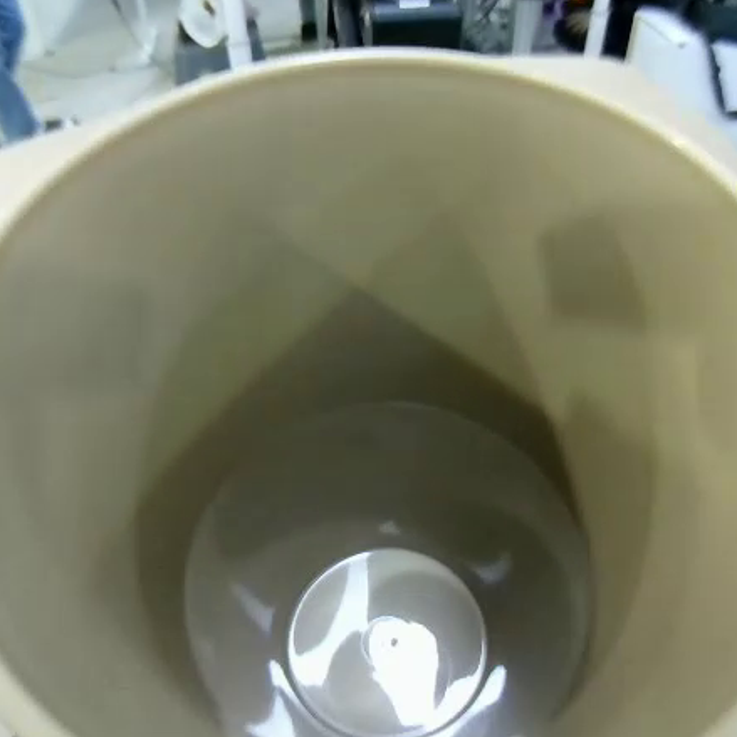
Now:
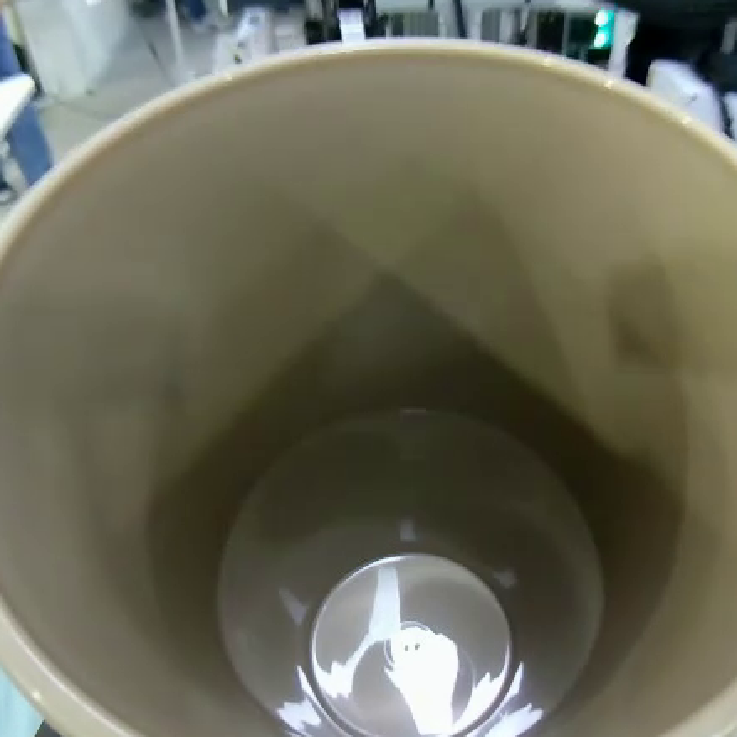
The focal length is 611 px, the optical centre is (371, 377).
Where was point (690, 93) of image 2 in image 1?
[678, 40]
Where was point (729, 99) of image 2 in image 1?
[718, 47]
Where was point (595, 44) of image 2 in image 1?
out of view
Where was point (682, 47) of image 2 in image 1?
out of view
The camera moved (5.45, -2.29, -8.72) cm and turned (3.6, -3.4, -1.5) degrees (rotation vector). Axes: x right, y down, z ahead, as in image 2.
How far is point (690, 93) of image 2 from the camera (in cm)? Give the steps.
Same point in image 1: (678, 40)
Lens distortion: too large to triangulate
Depth ≈ 154.7 cm
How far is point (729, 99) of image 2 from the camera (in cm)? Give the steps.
Same point in image 1: (718, 47)
Lens distortion: too large to triangulate
Depth ≈ 154.5 cm
